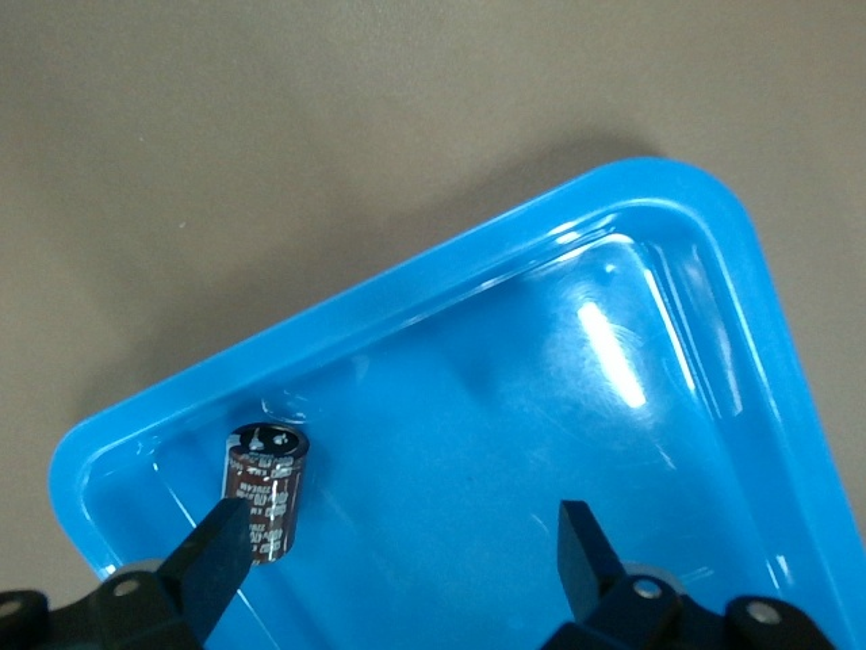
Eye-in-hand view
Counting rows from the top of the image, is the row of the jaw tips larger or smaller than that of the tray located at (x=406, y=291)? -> Larger.
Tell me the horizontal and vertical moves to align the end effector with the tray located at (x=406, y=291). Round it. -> Right 0 cm; up 7 cm.
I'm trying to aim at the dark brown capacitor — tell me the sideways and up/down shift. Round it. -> Left 5 cm; up 0 cm.
